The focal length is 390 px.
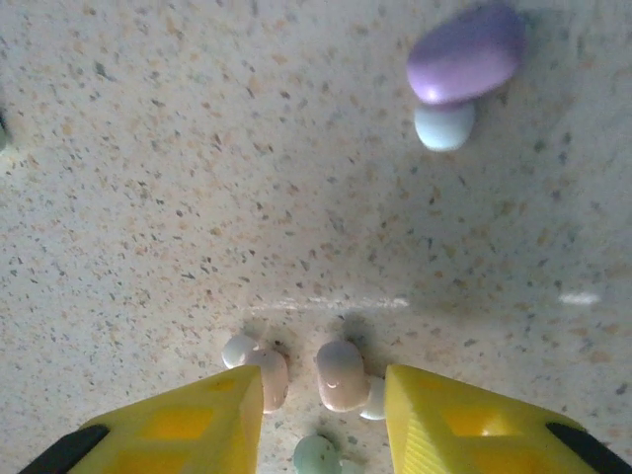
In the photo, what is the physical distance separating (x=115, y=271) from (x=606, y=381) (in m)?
0.158

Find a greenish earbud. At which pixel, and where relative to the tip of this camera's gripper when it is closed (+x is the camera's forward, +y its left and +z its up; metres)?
(316, 456), offset (0.038, 0.002, -0.039)

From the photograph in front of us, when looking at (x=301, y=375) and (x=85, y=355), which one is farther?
(x=85, y=355)

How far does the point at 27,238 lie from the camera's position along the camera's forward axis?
15.6cm

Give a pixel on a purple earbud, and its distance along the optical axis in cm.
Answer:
(464,54), 6.8 cm

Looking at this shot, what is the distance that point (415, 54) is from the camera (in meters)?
0.073

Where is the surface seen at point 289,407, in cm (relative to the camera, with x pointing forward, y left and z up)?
(13.9, 1.0, -6.0)

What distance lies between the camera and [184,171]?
0.381 feet

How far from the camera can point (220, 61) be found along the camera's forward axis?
0.099 m

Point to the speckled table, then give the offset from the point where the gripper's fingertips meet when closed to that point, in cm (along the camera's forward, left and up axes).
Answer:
(197, 148), offset (1.9, 3.6, 6.1)

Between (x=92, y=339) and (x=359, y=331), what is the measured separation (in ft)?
0.404

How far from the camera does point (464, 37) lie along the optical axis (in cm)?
6.8

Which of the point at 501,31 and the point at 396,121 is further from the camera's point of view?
the point at 396,121

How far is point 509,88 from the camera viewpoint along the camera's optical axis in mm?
80

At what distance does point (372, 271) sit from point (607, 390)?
6.6cm

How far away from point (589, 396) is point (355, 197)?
0.079 meters

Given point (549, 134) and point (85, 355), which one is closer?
point (549, 134)

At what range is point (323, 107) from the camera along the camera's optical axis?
0.310 ft

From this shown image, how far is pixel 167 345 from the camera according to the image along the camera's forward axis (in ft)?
0.493

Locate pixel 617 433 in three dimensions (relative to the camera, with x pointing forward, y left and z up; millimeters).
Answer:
(99, -78, -50)
